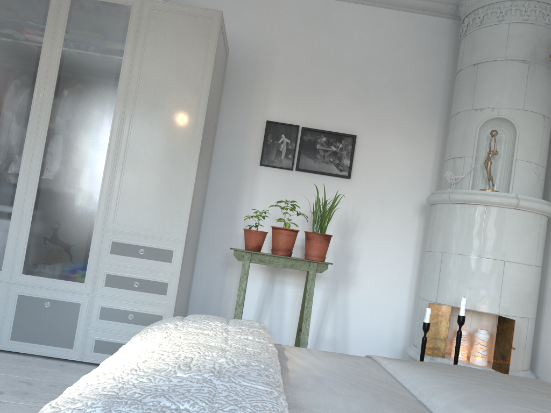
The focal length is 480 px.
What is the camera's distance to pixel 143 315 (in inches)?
109

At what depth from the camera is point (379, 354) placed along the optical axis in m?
3.53

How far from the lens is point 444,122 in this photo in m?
3.63

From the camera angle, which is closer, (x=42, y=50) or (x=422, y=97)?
(x=42, y=50)

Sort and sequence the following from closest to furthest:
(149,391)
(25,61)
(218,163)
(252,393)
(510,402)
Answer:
(149,391)
(252,393)
(510,402)
(218,163)
(25,61)

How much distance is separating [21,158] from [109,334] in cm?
363

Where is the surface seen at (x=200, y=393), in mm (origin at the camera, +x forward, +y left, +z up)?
(745, 116, -279)

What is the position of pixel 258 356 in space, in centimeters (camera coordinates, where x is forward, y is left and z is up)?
(106, 4, -31)

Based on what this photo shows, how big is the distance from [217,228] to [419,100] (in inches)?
71.4

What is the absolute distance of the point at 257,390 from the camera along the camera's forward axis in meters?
0.81

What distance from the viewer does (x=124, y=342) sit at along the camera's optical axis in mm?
2748

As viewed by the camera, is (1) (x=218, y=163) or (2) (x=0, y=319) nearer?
(2) (x=0, y=319)

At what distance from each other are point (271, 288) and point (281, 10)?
6.90 ft

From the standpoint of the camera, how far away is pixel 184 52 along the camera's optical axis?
9.33ft

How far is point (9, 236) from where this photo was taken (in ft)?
9.04

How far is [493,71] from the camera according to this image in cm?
298

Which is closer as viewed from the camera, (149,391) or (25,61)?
(149,391)

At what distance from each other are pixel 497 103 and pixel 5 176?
4939 mm

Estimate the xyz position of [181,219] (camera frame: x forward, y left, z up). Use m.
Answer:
(2.79, 0.55, -0.03)

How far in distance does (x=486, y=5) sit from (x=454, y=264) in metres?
1.68

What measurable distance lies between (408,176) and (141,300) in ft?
6.95

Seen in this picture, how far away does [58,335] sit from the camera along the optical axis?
2741 mm

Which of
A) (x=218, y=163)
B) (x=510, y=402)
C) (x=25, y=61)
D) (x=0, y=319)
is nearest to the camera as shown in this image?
(x=510, y=402)
